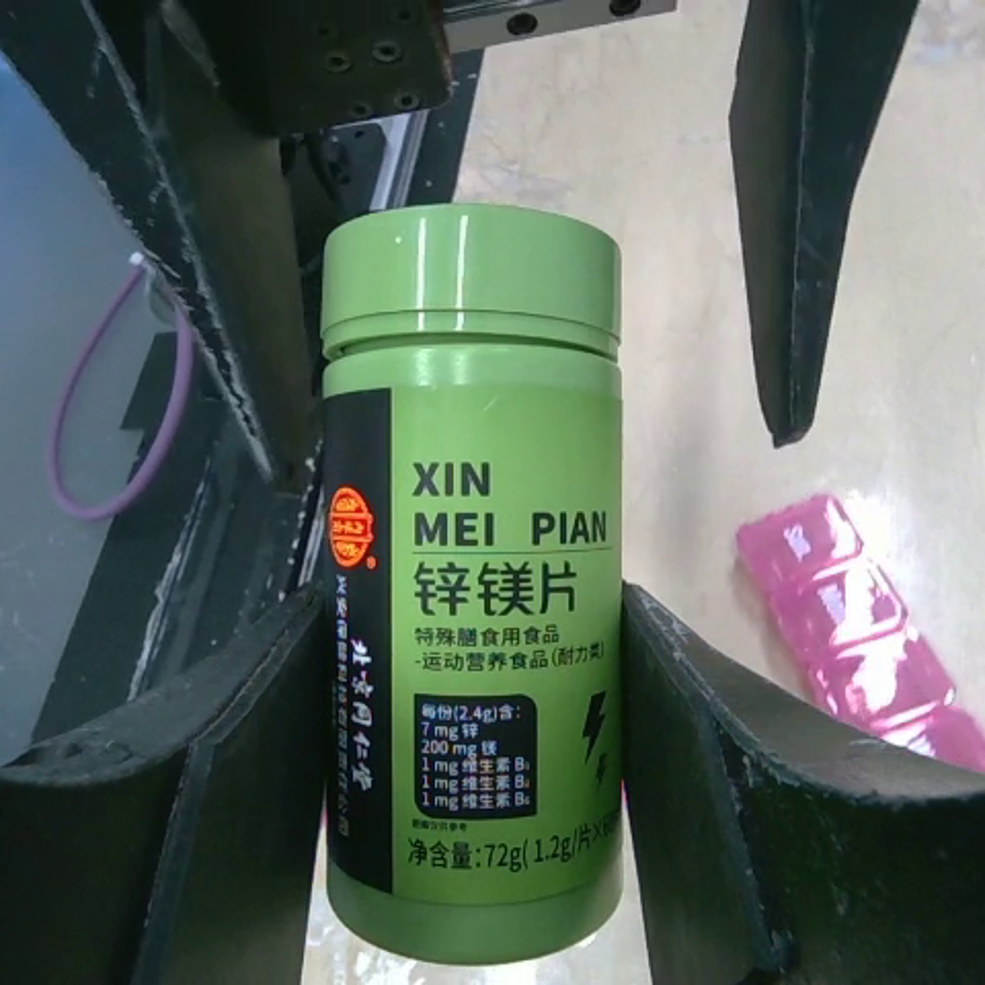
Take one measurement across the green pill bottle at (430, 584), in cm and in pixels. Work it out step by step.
Physical span: about 4.5 cm
Edge pixels: (325, 584), (620, 584)
Span in the image = 620 - 325 = 295 px
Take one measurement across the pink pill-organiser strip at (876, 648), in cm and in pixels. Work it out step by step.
Physical span: about 4.0 cm
Edge pixels: (811, 689), (912, 626)
Span in the image = sqrt((912 - 811)^2 + (689 - 626)^2) = 119 px
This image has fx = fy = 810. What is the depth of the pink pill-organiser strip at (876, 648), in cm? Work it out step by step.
Distance from the camera = focal length * physical span / span in the image = 810 * 4.0 / 119 = 27.2 cm
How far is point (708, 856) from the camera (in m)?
0.086
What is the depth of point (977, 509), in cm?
30.1
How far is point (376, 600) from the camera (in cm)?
11.3
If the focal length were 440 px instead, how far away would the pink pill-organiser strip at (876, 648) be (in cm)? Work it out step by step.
Distance from the camera = focal length * physical span / span in the image = 440 * 4.0 / 119 = 14.8 cm
